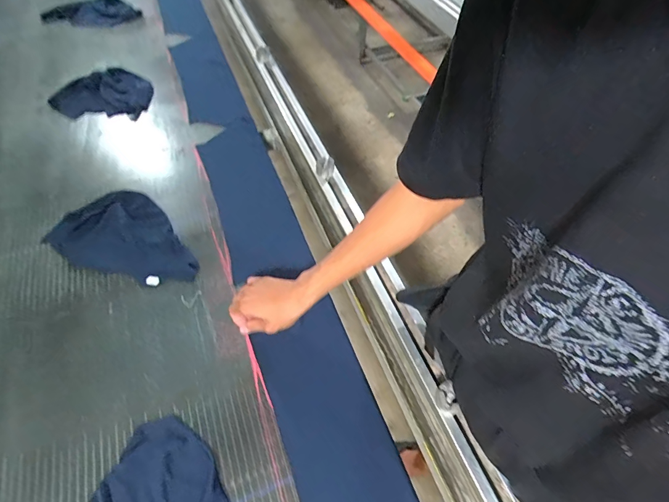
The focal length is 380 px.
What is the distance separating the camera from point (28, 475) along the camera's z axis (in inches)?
19.82

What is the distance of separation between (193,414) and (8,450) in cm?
24.3

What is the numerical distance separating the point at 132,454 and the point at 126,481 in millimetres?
32

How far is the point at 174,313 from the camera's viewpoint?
2.109 feet

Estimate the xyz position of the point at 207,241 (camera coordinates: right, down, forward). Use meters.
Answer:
(-0.244, -0.018, 0.732)

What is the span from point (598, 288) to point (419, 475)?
1065 mm

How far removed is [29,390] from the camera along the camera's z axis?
552mm

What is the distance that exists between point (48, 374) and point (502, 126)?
0.68 meters

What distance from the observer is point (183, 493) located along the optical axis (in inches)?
19.23

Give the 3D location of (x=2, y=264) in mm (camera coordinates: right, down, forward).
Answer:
(-604, 25, 693)

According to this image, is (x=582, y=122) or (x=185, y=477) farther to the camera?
(x=185, y=477)

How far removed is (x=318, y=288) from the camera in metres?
0.55

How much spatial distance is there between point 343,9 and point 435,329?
2.52 meters

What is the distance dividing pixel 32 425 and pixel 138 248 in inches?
12.01

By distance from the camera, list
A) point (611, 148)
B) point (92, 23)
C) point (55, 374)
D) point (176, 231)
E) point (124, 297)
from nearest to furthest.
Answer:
point (611, 148) < point (55, 374) < point (124, 297) < point (176, 231) < point (92, 23)

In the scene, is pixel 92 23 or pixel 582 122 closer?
pixel 582 122

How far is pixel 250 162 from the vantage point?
988mm

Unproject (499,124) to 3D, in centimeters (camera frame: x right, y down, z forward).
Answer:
(13.2, -10.1, 30.4)

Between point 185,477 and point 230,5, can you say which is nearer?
point 185,477

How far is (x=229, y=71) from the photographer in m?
1.26

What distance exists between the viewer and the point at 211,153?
0.89 m

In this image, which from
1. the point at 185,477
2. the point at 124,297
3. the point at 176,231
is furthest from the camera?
the point at 176,231

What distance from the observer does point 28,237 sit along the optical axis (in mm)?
726
